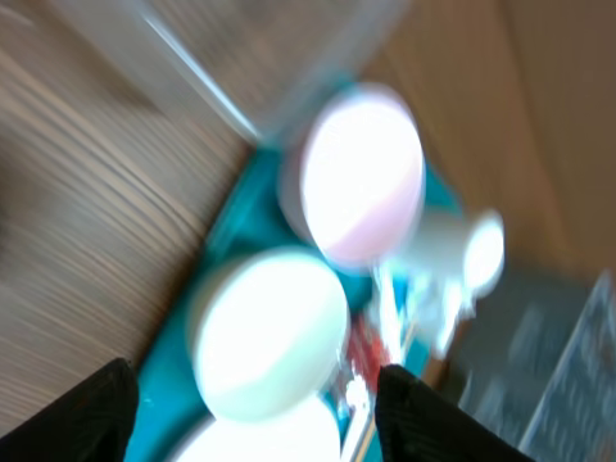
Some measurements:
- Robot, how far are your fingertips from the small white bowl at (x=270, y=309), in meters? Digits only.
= 0.215
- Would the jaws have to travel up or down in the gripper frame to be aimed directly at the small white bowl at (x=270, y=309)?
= down
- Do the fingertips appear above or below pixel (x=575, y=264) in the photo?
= below
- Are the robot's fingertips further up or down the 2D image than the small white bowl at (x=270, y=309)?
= down
